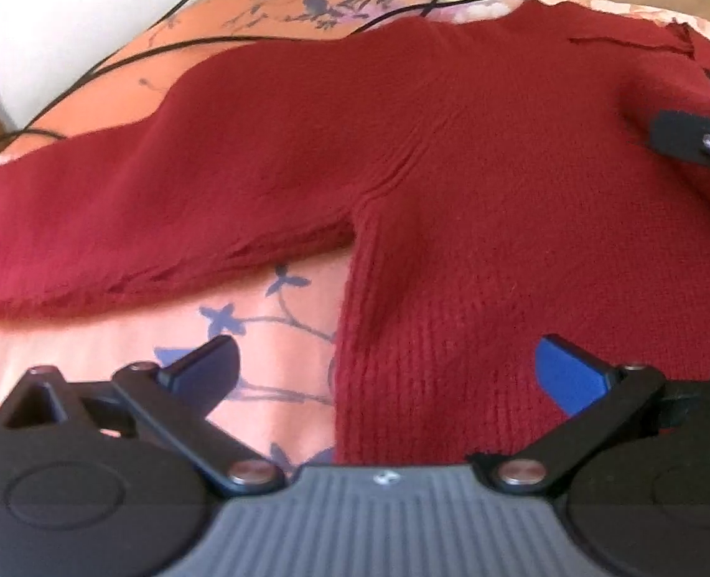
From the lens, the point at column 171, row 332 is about 20.9 cm away.
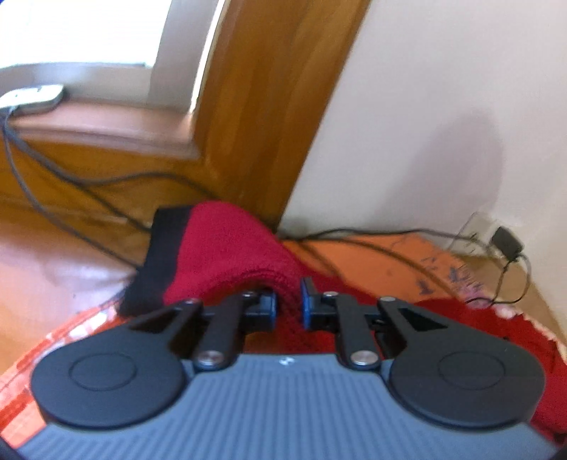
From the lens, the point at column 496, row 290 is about 39.3 cm away.
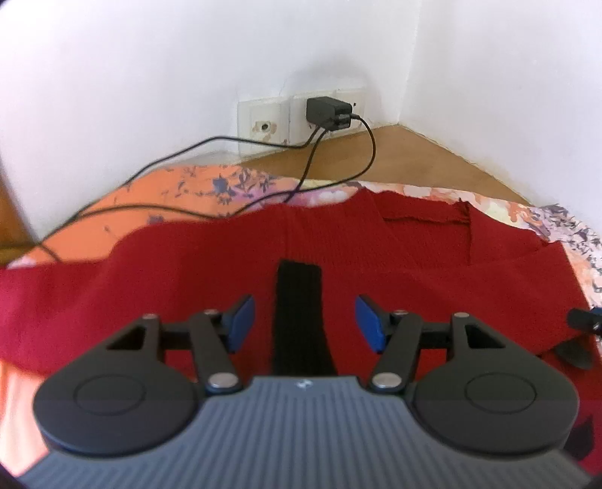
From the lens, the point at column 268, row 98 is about 38.7 cm away.
